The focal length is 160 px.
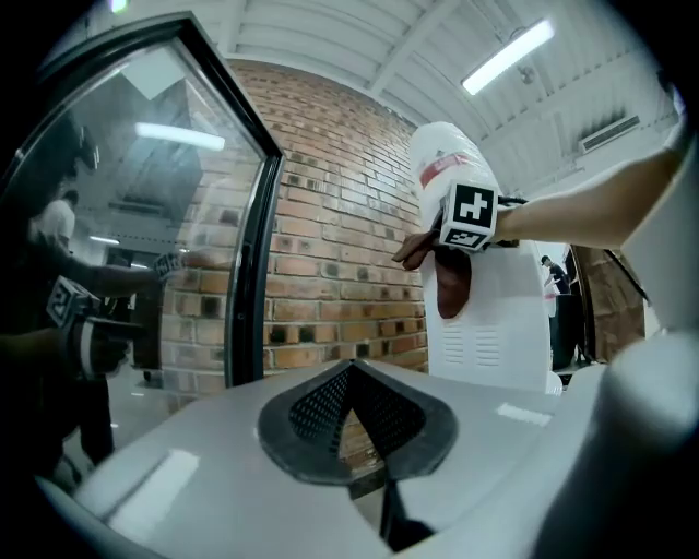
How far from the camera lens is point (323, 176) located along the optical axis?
547mm

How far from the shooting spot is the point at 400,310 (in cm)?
56.8

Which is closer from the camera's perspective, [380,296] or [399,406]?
[399,406]

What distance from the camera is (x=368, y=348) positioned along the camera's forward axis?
1.571 feet

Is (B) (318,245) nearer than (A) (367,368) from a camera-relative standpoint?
No

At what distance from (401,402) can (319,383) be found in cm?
4.0

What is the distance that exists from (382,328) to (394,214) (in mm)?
477

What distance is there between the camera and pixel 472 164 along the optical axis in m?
0.338

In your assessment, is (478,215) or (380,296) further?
(380,296)

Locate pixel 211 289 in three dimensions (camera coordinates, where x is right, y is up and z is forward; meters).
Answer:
(-0.184, -0.015, 0.184)

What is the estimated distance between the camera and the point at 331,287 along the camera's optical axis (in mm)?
468

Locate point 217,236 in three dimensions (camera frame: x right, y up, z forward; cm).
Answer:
(-18.5, 6.1, 19.5)

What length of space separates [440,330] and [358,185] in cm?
59.8

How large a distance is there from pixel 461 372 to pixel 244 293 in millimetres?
459

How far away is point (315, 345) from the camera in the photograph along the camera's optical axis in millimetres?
410

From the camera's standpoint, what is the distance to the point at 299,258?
0.443 meters

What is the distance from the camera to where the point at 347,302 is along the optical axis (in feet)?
1.579

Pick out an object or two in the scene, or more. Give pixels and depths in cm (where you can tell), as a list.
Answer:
- dispenser (502, 318)
- cloth (450, 278): 33.1 cm
